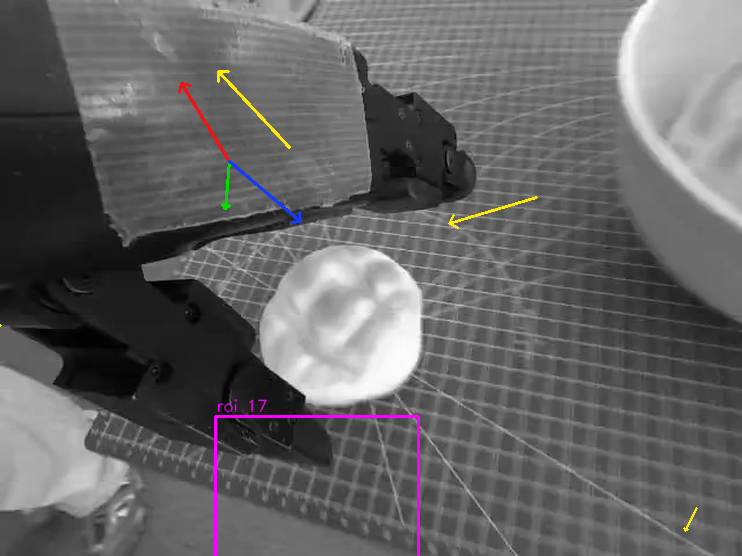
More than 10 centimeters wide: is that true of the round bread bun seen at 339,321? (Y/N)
N.
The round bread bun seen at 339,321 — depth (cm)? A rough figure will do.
That's 19 centimeters.
